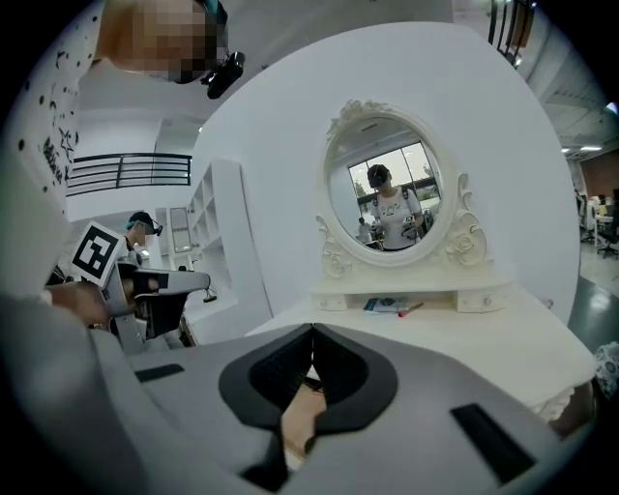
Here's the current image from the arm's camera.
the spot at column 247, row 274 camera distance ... 42.1 in
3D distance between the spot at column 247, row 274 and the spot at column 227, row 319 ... 14.3 in
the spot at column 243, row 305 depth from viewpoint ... 39.7 in
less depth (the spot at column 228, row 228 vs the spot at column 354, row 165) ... the spot at column 354, row 165
